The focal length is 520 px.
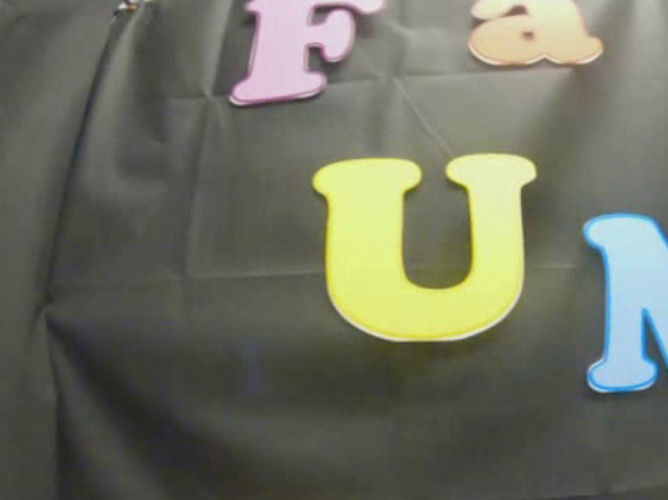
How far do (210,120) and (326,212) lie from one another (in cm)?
32.1

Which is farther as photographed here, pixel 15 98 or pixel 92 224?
pixel 92 224

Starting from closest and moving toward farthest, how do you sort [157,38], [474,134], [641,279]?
[641,279], [474,134], [157,38]

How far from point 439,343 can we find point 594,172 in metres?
0.418

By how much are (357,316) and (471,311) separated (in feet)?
0.562

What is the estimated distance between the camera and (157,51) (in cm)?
97.5

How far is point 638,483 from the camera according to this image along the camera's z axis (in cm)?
59.8

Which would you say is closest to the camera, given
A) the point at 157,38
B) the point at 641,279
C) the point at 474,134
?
the point at 641,279

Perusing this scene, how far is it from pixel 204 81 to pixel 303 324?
0.579 metres

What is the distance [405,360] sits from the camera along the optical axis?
0.726m

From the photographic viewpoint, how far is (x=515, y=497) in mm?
639

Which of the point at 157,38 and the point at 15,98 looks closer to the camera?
the point at 15,98

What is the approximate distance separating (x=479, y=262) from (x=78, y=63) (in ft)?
2.910

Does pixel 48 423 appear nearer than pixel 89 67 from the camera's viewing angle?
Yes

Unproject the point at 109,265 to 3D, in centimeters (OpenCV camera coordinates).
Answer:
(-39.6, 1.6, 83.2)

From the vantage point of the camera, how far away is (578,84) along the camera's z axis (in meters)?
0.798

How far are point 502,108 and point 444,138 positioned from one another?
0.410 ft

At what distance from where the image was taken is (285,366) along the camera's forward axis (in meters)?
0.757

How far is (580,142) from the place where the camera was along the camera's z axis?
774 mm

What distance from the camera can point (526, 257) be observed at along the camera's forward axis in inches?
28.97

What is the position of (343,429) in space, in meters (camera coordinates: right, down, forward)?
(0.010, 0.308, 0.720)

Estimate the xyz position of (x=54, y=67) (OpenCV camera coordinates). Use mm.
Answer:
(-537, -423, 803)

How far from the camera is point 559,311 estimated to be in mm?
702
